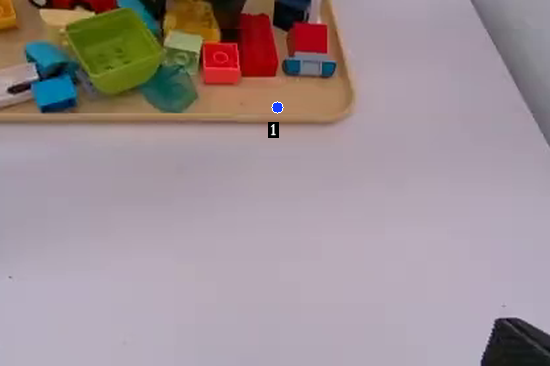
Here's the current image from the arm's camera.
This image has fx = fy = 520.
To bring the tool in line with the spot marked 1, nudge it right.
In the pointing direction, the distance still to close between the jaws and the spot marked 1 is 37.2 cm.
